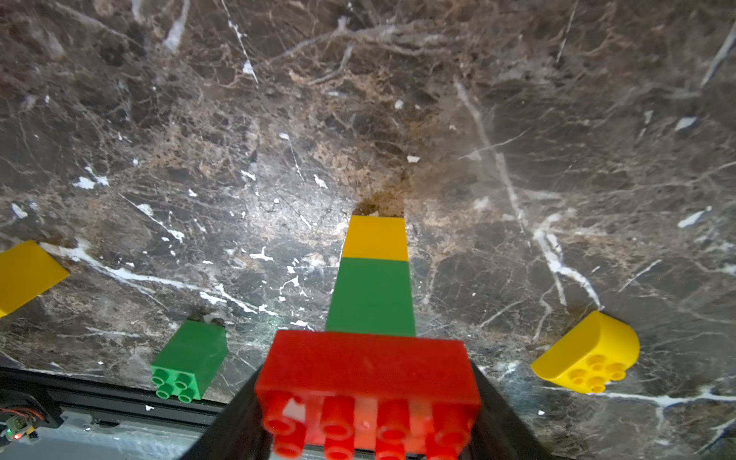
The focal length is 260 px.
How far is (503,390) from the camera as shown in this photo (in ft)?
0.734

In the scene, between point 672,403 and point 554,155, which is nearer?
point 554,155

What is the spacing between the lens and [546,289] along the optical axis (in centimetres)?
17.0

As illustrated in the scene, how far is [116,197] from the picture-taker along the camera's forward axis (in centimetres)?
16.1

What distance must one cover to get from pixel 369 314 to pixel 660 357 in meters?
0.246

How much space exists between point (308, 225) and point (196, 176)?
69 mm

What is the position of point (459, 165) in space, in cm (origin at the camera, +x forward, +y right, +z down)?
(13.7, 4.9, -3.1)

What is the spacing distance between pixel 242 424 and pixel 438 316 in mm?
147

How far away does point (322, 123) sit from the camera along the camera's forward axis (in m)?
0.132

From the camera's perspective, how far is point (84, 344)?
23.7cm

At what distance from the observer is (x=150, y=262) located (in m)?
0.184

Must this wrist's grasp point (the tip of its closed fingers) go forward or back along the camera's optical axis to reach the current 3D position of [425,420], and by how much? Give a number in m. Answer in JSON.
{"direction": "back", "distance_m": 0.020}

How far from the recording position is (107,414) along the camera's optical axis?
294mm

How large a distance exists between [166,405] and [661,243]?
1.459 ft

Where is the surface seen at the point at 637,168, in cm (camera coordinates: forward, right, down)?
(13.1, 13.7, -2.8)

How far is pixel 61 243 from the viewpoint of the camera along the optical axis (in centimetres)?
18.3

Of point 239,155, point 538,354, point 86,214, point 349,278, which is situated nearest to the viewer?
point 349,278

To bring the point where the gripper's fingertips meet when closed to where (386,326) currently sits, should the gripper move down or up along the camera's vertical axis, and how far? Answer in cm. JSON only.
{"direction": "up", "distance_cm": 1.8}

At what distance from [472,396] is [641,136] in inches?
5.64

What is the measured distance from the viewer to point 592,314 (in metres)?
0.175

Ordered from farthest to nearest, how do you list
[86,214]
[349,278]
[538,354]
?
[538,354]
[86,214]
[349,278]

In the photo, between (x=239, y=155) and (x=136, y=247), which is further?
(x=136, y=247)

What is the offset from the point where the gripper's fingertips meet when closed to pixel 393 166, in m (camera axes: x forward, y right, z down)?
(0.044, 0.014, -0.082)

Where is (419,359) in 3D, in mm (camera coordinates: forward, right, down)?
(80, 16, 38)

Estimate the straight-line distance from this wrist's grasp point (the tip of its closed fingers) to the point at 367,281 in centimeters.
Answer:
3.3

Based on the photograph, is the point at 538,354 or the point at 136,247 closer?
the point at 136,247

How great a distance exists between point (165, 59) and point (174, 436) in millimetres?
373
